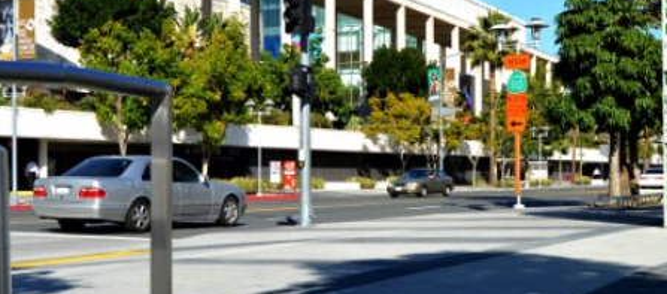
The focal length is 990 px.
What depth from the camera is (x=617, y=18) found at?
28731 millimetres

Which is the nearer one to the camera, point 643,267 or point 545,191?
point 643,267

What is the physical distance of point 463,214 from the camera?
25.5 metres

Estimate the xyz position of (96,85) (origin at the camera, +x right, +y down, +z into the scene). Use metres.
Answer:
(-0.61, -0.16, 2.61)

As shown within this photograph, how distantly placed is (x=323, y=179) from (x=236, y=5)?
12890mm

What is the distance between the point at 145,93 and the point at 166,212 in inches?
13.4

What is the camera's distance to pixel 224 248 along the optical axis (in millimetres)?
14671

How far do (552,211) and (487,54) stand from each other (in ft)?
142

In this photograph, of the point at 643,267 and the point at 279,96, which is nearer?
the point at 643,267

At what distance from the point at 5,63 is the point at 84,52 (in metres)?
48.3

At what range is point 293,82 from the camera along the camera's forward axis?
1900 centimetres

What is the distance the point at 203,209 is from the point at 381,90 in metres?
55.2

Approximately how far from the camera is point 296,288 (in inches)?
365

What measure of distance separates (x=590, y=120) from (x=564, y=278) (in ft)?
66.8

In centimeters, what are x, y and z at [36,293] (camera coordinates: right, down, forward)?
(-277, 137, 943)

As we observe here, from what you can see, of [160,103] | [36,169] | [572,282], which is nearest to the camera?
[160,103]

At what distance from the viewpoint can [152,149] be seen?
111 inches

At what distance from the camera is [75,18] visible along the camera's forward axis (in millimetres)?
52659

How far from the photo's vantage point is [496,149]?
2900 inches

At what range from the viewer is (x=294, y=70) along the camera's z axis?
1904cm

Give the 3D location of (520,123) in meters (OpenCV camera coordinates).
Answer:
(6.02, -0.78, 31.66)

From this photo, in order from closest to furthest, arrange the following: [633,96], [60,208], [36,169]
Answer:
[60,208] < [633,96] < [36,169]

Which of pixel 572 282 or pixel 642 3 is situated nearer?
pixel 572 282
